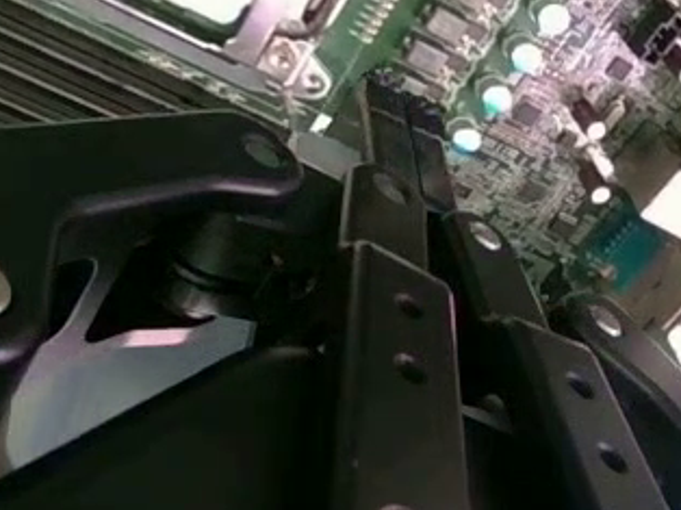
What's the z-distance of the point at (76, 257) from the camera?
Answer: The point at (76, 257) sits about 0.089 m away.
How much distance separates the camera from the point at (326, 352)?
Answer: Around 0.088 m.
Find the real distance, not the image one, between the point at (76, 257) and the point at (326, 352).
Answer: I get 0.028 m.
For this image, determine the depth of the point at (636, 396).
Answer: Close to 0.108 m.
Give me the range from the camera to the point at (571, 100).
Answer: 0.243 m or so.
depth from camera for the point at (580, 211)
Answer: Estimated at 0.266 m.
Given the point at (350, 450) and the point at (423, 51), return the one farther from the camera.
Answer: It's the point at (423, 51).
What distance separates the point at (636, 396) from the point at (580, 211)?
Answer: The distance is about 0.165 m.
